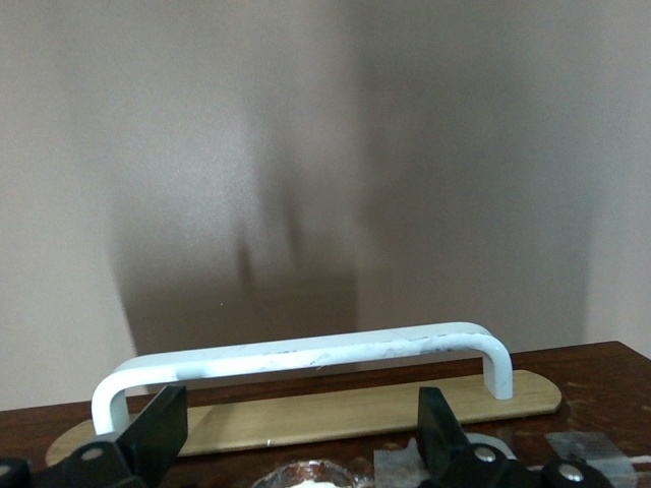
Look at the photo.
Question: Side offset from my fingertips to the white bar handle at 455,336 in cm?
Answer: 6.0 centimeters to the right

